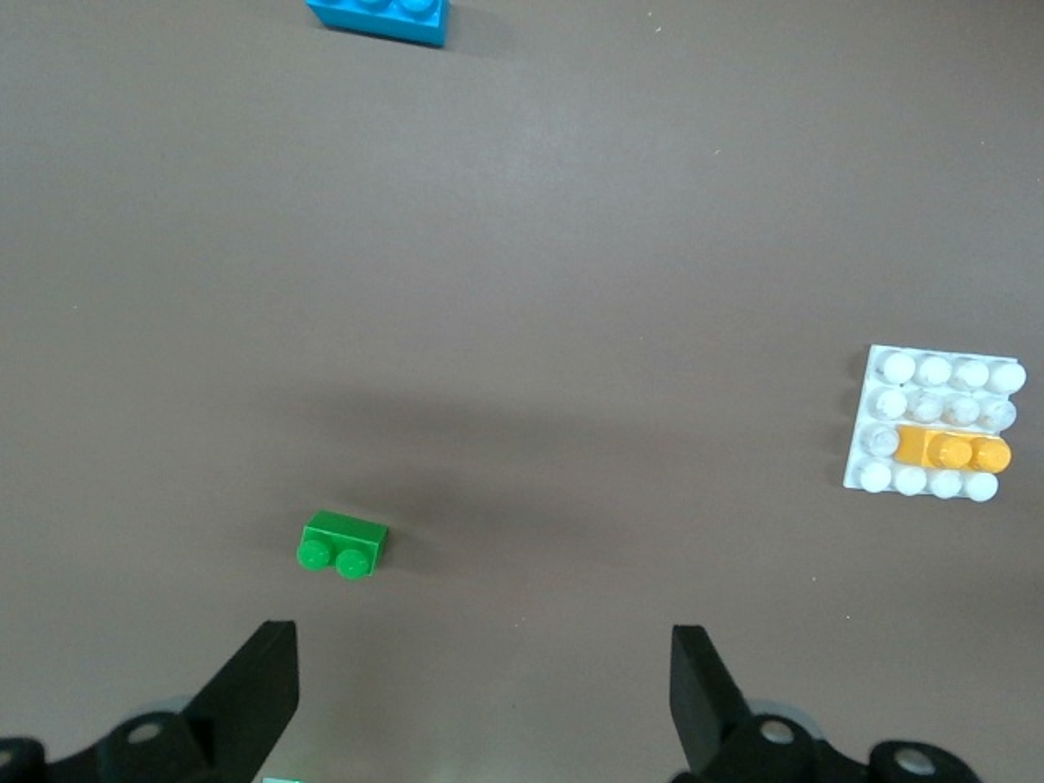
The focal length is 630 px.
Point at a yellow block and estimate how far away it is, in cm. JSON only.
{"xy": [922, 447], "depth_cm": 52.6}
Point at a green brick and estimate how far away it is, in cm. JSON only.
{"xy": [343, 542], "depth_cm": 51.9}
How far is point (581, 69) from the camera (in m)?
0.484
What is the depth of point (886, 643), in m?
0.592
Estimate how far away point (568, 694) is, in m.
0.594
